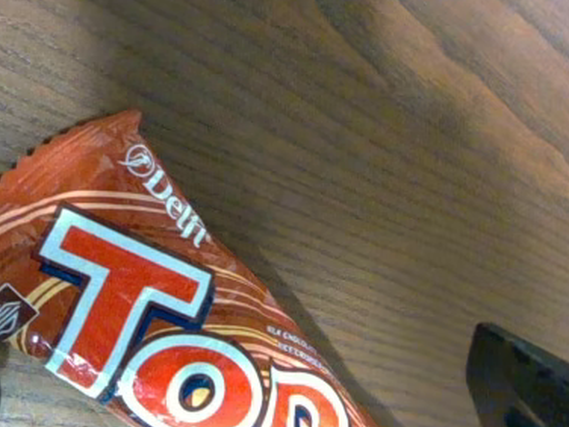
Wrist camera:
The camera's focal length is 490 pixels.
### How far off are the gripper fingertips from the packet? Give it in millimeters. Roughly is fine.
34

